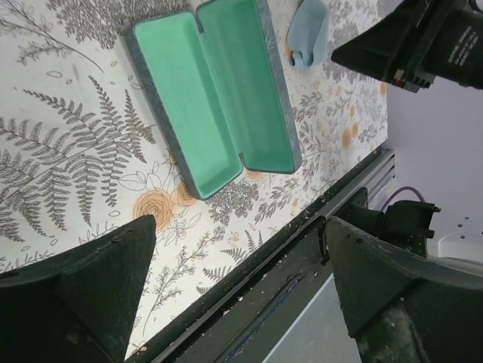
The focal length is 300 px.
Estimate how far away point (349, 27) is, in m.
0.511
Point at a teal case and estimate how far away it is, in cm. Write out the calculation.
Pixel: (208, 66)
Edges: (194, 15), (241, 171)
Span in pixels = sqrt((241 - 194)**2 + (171 - 15)**2) = 163 px
Real span ~ 15.7 cm
Depth = focal length * real span / span in pixels = 300 * 15.7 / 163 = 28.9 cm
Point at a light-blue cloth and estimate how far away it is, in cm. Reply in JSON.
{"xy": [307, 37], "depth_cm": 39.5}
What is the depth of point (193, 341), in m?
0.319
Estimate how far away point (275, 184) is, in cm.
39.7
